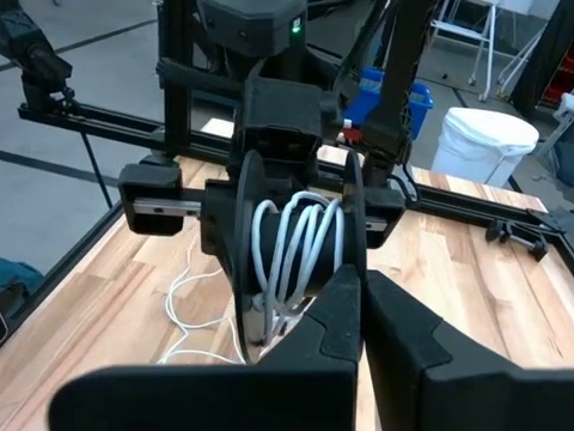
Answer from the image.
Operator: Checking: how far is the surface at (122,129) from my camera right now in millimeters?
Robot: about 724 mm
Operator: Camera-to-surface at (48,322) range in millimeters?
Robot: about 411 mm
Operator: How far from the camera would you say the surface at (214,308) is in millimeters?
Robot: about 454 mm
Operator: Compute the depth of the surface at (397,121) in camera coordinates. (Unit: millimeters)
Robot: about 599 mm
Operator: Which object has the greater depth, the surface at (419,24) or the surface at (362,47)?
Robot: the surface at (419,24)
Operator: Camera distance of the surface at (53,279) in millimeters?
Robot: about 457 mm
